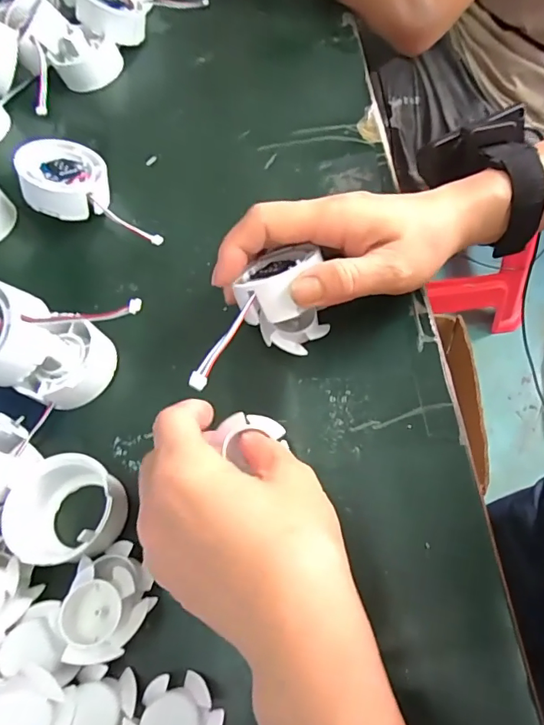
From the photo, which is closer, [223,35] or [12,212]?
[12,212]

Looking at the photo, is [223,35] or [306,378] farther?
[223,35]

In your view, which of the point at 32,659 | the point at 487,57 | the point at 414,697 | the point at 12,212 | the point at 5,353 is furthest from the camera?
the point at 487,57

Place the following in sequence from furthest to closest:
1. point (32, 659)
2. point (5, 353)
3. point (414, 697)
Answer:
point (5, 353) > point (32, 659) > point (414, 697)

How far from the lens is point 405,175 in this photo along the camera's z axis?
684 mm

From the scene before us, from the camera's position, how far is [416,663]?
0.199 meters

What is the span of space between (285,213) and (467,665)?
243 mm

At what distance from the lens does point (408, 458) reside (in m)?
0.240

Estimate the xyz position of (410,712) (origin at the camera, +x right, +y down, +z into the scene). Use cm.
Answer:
(6.4, 16.0, 18.6)

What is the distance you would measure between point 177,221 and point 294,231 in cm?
14.4

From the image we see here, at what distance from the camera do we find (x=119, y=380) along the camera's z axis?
0.305 meters

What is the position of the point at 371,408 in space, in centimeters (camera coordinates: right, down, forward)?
(6.0, 2.8, 25.9)

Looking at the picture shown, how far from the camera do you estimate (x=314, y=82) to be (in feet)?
1.367

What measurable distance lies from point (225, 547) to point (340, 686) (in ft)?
0.197

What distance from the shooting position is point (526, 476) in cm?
87.6

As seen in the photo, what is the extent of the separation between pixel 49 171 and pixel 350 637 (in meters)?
0.353

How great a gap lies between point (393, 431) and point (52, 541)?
0.634 feet

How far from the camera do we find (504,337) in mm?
1040

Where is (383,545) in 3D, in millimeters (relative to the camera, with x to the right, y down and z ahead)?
(59, 96, 222)

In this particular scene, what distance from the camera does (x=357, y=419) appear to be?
257 millimetres

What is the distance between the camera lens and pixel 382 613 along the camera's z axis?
20.9 cm

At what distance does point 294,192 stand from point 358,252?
4.88 inches
